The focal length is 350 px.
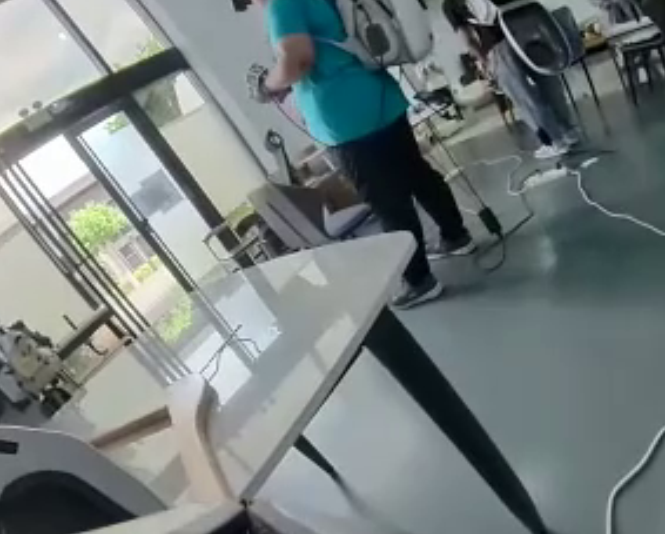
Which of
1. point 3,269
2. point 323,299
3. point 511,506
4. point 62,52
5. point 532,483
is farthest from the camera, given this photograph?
point 62,52

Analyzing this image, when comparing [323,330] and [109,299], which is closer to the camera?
[323,330]

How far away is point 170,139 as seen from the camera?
12.306ft

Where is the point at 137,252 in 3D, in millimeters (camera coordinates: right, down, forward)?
(-2012, -199, 3345)

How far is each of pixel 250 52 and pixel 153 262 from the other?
9.753 feet

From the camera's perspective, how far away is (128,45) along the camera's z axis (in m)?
3.548

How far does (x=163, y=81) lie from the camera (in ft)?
12.423

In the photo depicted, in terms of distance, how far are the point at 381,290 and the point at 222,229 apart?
3.712 meters

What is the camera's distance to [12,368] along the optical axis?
196.2cm

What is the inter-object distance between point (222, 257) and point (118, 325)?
138.8 centimetres

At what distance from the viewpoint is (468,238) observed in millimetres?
1919

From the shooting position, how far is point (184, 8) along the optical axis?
12.339 ft

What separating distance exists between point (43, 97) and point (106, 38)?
3.674 feet

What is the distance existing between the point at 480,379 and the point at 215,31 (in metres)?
4.771

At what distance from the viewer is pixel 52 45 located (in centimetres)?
296.0

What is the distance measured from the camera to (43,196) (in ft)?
8.877

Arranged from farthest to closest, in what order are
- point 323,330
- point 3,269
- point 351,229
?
point 3,269 → point 351,229 → point 323,330

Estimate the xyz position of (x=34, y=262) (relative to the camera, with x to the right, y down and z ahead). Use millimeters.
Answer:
(-2791, -146, 2628)

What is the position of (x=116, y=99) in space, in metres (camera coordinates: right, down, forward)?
(-2.251, -1.937, 3.319)

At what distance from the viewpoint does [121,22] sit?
11.556 feet

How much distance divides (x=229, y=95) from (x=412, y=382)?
173.05 inches

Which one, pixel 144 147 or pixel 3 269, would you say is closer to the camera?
pixel 3 269

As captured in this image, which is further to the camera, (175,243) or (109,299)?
(175,243)
